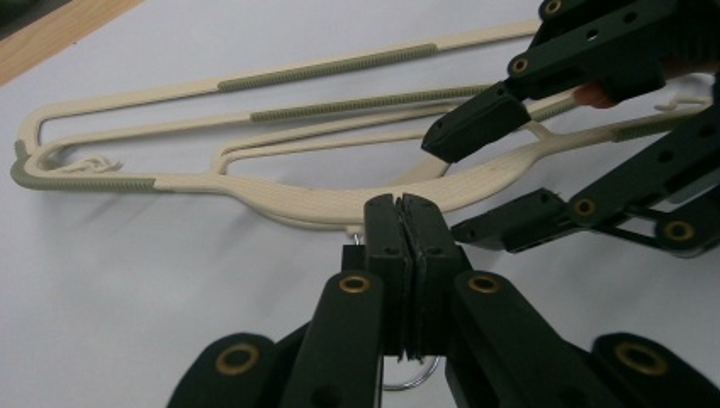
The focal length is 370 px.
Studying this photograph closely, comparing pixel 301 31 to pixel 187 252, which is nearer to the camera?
pixel 187 252

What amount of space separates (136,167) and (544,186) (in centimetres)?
24.1

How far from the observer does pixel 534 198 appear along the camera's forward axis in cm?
12.2

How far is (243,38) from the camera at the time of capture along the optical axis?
272 mm

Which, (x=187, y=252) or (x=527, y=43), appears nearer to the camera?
(x=187, y=252)

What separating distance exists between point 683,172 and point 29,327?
0.278 meters

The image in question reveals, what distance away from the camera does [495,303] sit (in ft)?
0.220

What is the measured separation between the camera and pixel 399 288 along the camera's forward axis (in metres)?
0.081

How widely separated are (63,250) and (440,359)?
21.1cm

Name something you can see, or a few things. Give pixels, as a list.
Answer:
- cream hangers [281, 199]

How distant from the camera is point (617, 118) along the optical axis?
0.714 feet

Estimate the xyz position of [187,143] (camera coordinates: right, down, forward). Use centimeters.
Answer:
(-10.9, -3.8, 23.2)

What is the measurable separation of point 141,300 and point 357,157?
13.8cm

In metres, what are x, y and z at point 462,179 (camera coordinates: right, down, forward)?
(0.039, -0.009, 0.140)

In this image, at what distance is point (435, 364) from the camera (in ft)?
0.528

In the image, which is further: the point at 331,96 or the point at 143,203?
the point at 331,96

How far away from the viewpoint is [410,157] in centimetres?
21.6

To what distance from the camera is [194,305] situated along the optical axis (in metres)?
0.186
